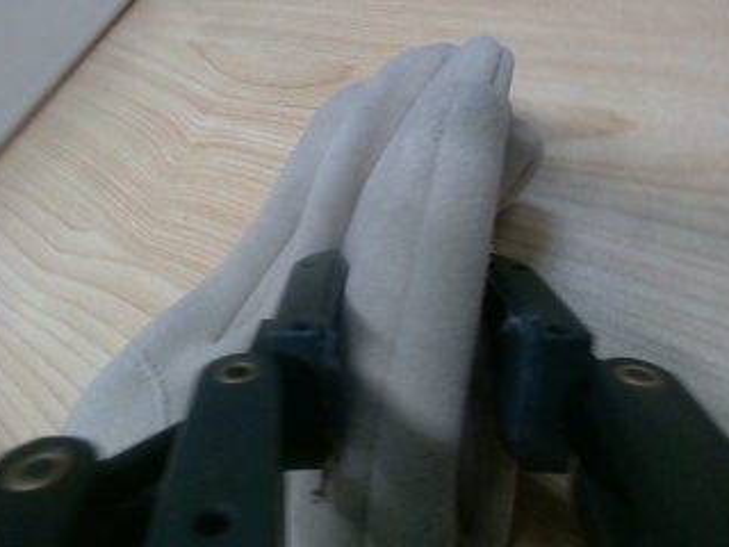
| farther from viewpoint pixel (721, 251) vs pixel (427, 245) | Pixel (721, 251). |
| pixel (648, 267) depth | 107 millimetres. |
| which farther pixel (78, 406) or pixel (593, 493) | Pixel (78, 406). |
| pixel (593, 493) ↔ pixel (404, 190) distance | 55 millimetres. |
| pixel (404, 190) camera depth | 88 millimetres. |
| pixel (579, 450) z-depth | 71 millimetres. |
